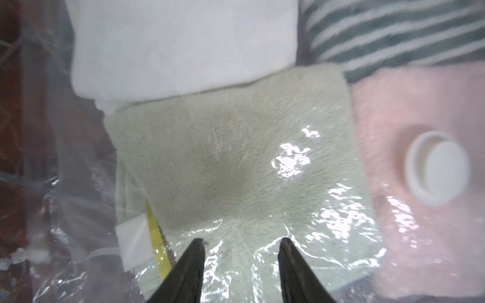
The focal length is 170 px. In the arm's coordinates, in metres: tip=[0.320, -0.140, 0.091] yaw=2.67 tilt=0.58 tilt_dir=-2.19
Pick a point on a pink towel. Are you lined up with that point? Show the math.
Pink towel: at (408, 101)
Where the gripper would land: (237, 227)
Offset right in the image ~ 0.131 m
Offset up in the image ~ 0.088 m
Image right, in the arm's axes = (cos(yaw), sin(yaw)) = (cos(2.67), sin(2.67)) = (-0.891, 0.454)
Image up, in the arm's axes = (-sin(yaw), cos(yaw)) = (-0.454, -0.891)
Move = offset right * image right + offset up * image up = 0.131 * (-0.891, 0.454) + 0.088 * (-0.454, -0.891) = (-0.157, -0.019) m
Goal = tip + move = (0.320, -0.140) + (-0.157, -0.019) = (0.163, -0.159) m
Distance to move = sqrt((-0.157)**2 + (-0.019)**2) = 0.158 m
Lined up (within 0.02 m)? 0.158 >= 0.02, so no
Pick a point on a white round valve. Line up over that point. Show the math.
White round valve: at (437, 163)
Where the gripper would land: (237, 227)
Offset right in the image ~ 0.135 m
Offset up in the image ~ 0.043 m
Image right, in the arm's axes = (cos(yaw), sin(yaw)) = (cos(2.67), sin(2.67)) = (-0.891, 0.454)
Image up, in the arm's axes = (-sin(yaw), cos(yaw)) = (-0.454, -0.891)
Move = offset right * image right + offset up * image up = 0.135 * (-0.891, 0.454) + 0.043 * (-0.454, -0.891) = (-0.140, 0.023) m
Goal = tip + move = (0.320, -0.140) + (-0.140, 0.023) = (0.180, -0.117) m
Distance to move = sqrt((-0.140)**2 + 0.023**2) = 0.142 m
Lined up already (within 0.02 m)? 0.142 >= 0.02, so no
